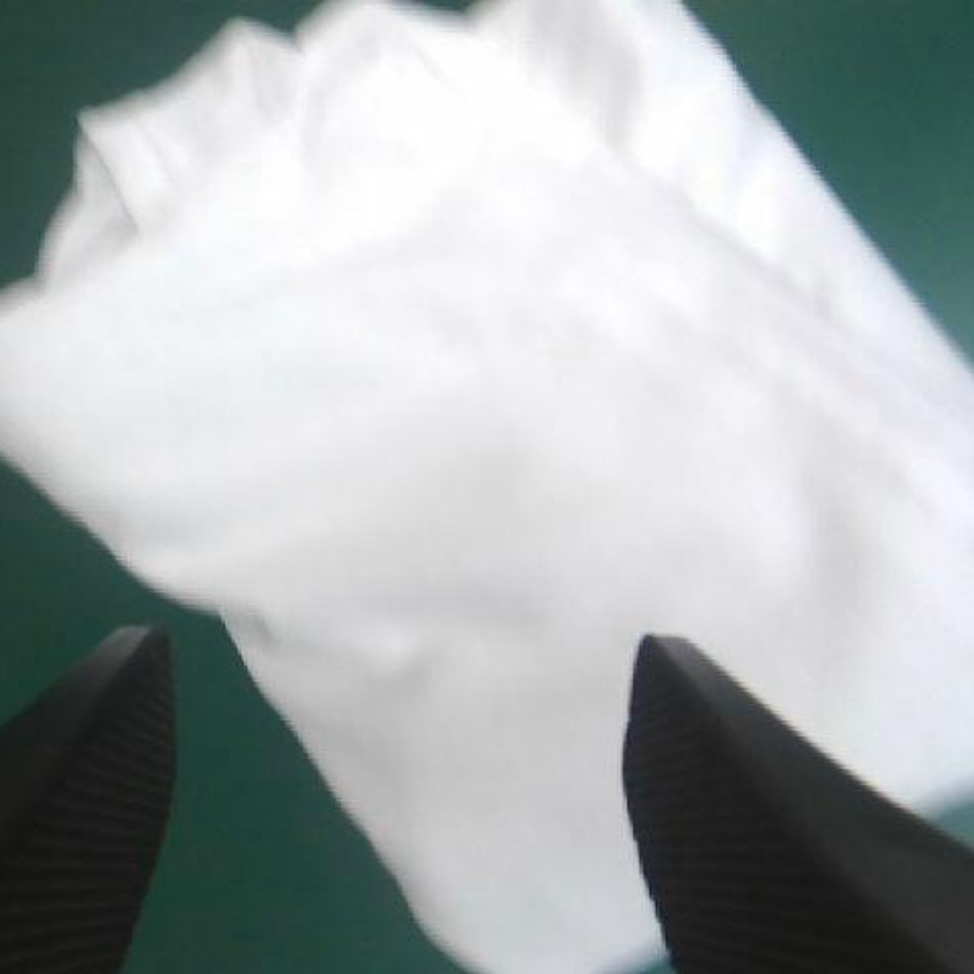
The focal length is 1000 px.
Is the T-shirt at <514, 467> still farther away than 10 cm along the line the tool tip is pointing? Yes
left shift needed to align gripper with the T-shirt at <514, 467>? No
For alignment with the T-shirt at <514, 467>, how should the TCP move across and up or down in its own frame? Right 3.0 cm; down 2.3 cm
